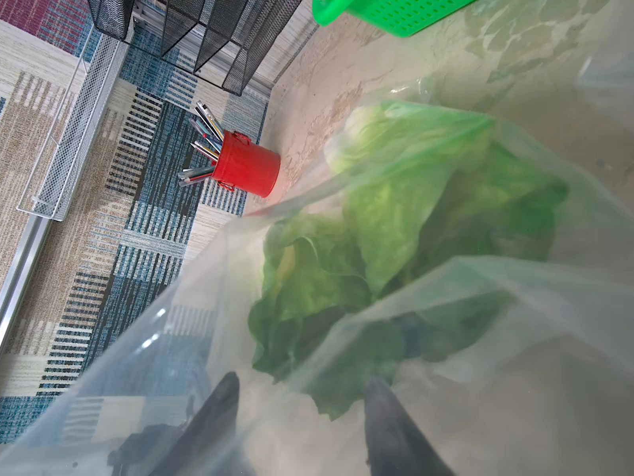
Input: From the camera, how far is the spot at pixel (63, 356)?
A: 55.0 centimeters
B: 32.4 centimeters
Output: A
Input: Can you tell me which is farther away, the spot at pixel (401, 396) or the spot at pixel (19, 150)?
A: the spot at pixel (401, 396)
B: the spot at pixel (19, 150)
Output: B
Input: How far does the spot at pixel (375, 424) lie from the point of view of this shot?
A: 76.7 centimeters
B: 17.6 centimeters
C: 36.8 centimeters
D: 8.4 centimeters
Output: D
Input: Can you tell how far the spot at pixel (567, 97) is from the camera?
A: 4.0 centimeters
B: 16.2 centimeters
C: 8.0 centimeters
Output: B
